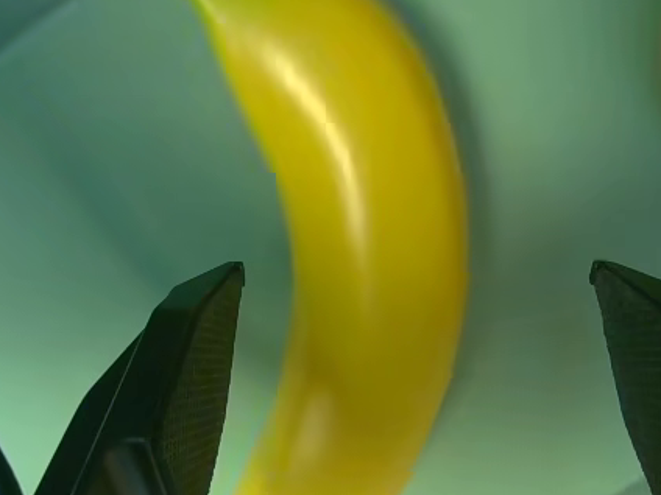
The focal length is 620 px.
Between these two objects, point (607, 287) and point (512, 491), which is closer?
point (607, 287)

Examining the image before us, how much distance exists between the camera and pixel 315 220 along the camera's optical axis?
0.128m

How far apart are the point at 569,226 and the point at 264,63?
8.2cm

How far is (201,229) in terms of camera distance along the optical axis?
5.75 inches

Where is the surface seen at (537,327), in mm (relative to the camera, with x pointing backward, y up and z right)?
(-154, -20, 53)

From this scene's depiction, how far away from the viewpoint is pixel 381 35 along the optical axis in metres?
0.123

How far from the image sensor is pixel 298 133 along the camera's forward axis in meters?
0.125

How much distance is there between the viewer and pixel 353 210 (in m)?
0.124

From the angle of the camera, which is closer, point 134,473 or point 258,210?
point 134,473

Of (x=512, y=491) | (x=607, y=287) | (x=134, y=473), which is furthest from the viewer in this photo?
(x=512, y=491)

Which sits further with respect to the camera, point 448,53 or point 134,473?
point 448,53

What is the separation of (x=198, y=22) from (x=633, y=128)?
0.335 feet

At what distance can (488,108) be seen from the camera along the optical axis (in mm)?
139

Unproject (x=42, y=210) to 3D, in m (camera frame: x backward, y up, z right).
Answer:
(-0.143, 0.008, -0.065)

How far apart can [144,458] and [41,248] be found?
0.080 metres

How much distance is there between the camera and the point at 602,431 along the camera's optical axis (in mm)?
160

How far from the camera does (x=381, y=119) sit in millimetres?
124

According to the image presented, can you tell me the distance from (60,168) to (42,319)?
37mm

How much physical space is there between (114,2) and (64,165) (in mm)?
37

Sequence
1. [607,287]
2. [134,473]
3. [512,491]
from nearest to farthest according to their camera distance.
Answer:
[134,473] < [607,287] < [512,491]

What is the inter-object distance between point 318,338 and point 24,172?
7.6 centimetres

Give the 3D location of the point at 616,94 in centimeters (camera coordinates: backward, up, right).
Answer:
(-13.8, 3.6, 6.6)

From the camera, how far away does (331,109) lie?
0.123 meters
